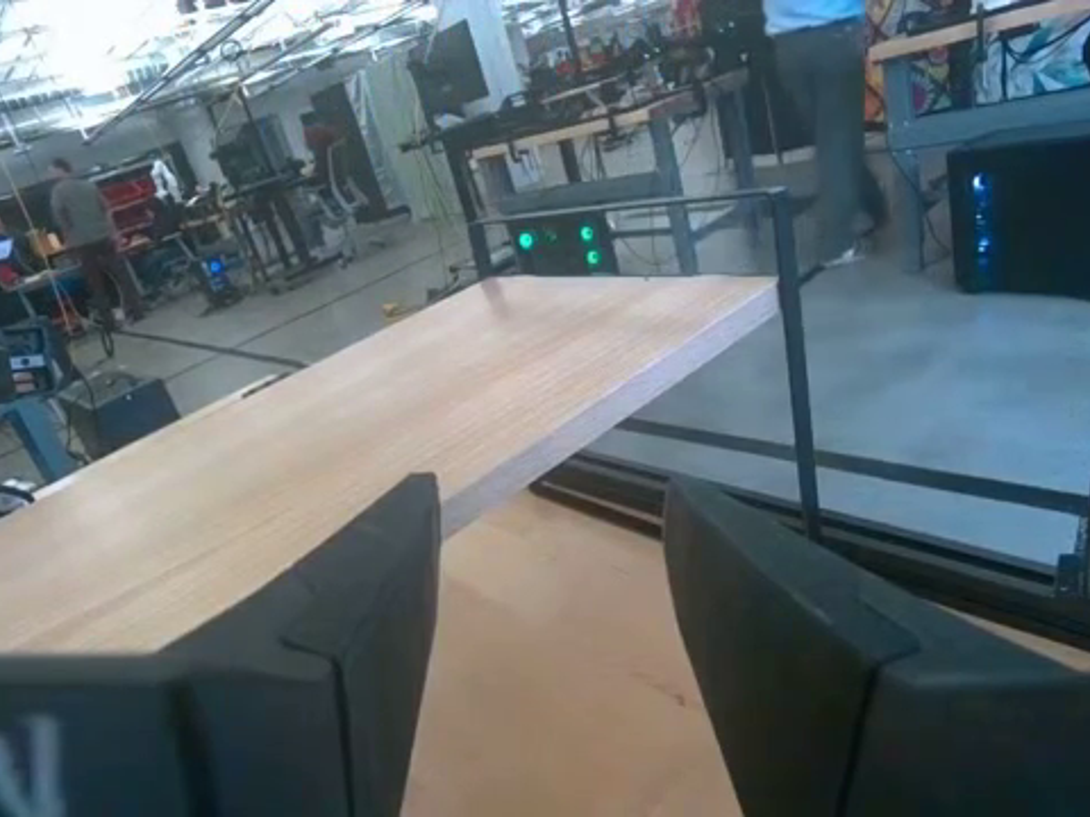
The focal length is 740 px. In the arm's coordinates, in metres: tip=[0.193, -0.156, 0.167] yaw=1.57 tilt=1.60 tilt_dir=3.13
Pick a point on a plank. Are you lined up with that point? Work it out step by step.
Plank: pixel (416, 409)
Spot straight below the gripper: (613, 728)
Error right in the picture ≈ -0.045 m
Error up in the picture ≈ 0.175 m
Picture right, in the arm's axes = (cos(yaw), sin(yaw)) = (cos(1.57), sin(1.57)) = (0.001, 1.000)
Picture up, in the arm's axes = (-sin(yaw), cos(yaw)) = (-1.000, 0.001)
Move = error right × picture right + error up × picture up = -0.045 × (0.001, 1.000) + 0.175 × (-1.000, 0.001) = (-0.175, -0.045) m
New position = tip + move = (0.193, -0.156) + (-0.175, -0.045) = (0.018, -0.201) m
Length of the move = √((-0.175)² + (-0.045)²) = 0.181 m
Lined up (within 0.02 m)? 0.181 ≥ 0.02, so no
